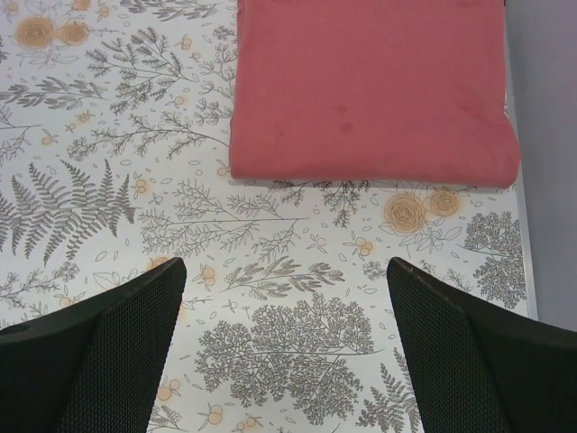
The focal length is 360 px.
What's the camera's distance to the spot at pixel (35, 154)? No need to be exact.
The spot at pixel (35, 154) sits about 0.34 m away.
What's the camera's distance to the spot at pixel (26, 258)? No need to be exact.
The spot at pixel (26, 258) sits about 0.32 m away.
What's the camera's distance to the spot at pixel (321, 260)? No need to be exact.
The spot at pixel (321, 260) sits about 0.33 m away.
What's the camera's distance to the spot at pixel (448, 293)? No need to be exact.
The spot at pixel (448, 293) sits about 0.10 m away.
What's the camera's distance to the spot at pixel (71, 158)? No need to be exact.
The spot at pixel (71, 158) sits about 0.34 m away.
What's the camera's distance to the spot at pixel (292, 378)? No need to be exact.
The spot at pixel (292, 378) sits about 0.30 m away.
